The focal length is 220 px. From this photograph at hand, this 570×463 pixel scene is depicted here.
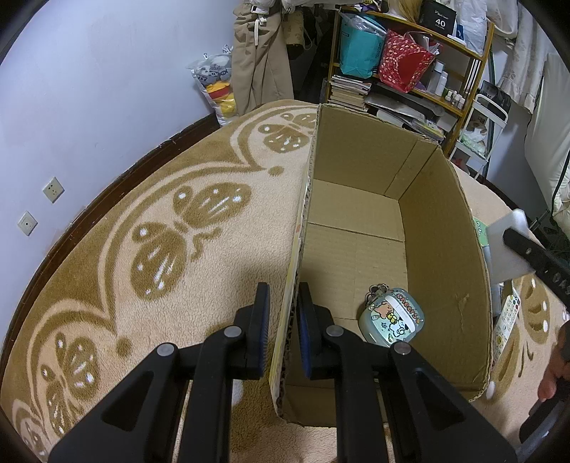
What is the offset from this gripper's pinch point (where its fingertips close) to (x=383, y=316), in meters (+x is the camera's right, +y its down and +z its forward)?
(0.089, 0.039, 0.038)

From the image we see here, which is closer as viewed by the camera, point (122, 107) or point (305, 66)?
point (122, 107)

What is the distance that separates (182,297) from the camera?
0.681 feet

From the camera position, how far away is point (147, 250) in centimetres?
23.8

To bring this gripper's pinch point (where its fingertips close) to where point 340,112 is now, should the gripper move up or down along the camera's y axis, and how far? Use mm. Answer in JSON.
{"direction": "up", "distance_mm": 152}

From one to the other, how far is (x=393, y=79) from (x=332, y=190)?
0.804 m

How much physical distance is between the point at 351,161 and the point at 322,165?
36 millimetres

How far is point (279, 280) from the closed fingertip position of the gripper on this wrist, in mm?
92

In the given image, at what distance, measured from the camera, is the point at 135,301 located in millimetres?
200

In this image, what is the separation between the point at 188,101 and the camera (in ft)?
3.062

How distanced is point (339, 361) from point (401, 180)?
0.808 feet

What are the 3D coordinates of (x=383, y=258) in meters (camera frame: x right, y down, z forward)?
(0.113, 0.030, 0.228)

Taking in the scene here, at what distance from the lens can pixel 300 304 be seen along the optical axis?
9.7 centimetres

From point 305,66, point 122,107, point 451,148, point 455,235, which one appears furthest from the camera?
point 305,66

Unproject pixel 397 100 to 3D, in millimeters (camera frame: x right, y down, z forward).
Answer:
(569, -653, 835)

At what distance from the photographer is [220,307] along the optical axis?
0.203 m

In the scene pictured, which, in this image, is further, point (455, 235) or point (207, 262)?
point (207, 262)

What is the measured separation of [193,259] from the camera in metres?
0.234

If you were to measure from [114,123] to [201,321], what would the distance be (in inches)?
38.99

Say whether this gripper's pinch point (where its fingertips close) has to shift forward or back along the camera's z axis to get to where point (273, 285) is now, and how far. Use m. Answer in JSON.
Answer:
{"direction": "forward", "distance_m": 0.088}

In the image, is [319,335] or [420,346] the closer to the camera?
[319,335]

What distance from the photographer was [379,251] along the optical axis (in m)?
0.232

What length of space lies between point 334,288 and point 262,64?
1.041m

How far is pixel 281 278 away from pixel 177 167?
254 mm

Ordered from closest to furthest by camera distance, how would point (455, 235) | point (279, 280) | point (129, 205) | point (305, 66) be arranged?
point (455, 235) < point (279, 280) < point (129, 205) < point (305, 66)

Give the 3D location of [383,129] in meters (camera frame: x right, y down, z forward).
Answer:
(0.104, -0.106, 0.191)

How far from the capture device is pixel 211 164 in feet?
1.078
